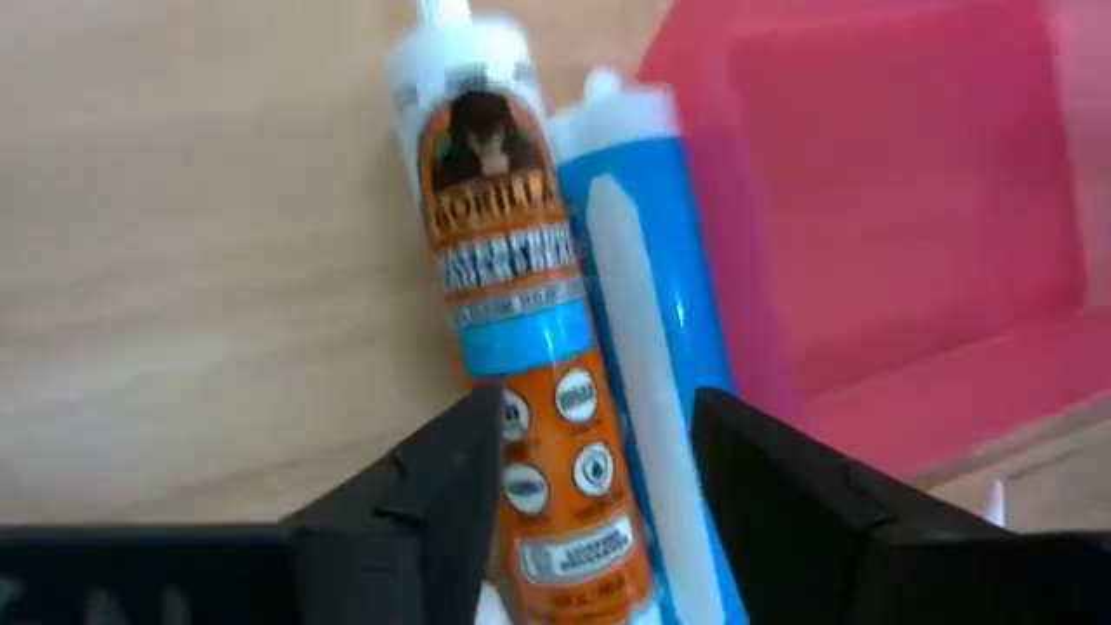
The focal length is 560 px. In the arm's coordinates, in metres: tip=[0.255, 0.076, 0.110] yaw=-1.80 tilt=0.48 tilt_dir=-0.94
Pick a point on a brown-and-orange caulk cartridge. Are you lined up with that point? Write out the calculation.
Brown-and-orange caulk cartridge: at (504, 330)
Going straight down, the gripper lands at: (524, 382)
Gap right in the picture: about -0.006 m
Gap up in the picture: about 0.016 m
Picture right, in the arm's axes = (cos(yaw), sin(yaw)) = (cos(-1.80), sin(-1.80)) = (-0.227, -0.974)
Picture up, in the arm's axes = (-sin(yaw), cos(yaw)) = (0.974, -0.227)
Move = gap right * picture right + gap up * picture up = -0.006 * (-0.227, -0.974) + 0.016 * (0.974, -0.227) = (0.017, 0.002) m
Target = tip + move = (0.255, 0.076) + (0.017, 0.002) = (0.272, 0.078) m
Distance to move = sqrt(0.017^2 + 0.002^2) = 0.017 m
Lined up (within 0.02 m)? 0.017 < 0.02, so yes
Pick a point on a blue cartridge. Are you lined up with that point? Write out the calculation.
Blue cartridge: at (643, 348)
Going straight down, the gripper lands at: (524, 382)
Gap right in the picture: about 0.043 m
Gap up in the picture: about 0.010 m
Picture right, in the arm's axes = (cos(yaw), sin(yaw)) = (cos(-1.80), sin(-1.80)) = (-0.227, -0.974)
Picture up, in the arm's axes = (-sin(yaw), cos(yaw)) = (0.974, -0.227)
Move = gap right * picture right + gap up * picture up = 0.043 * (-0.227, -0.974) + 0.010 * (0.974, -0.227) = (0.000, -0.044) m
Target = tip + move = (0.255, 0.076) + (0.000, -0.044) = (0.255, 0.032) m
Distance to move = sqrt(0.000^2 + (-0.044)^2) = 0.044 m
Lined up (within 0.02 m)? 0.044 >= 0.02, so no
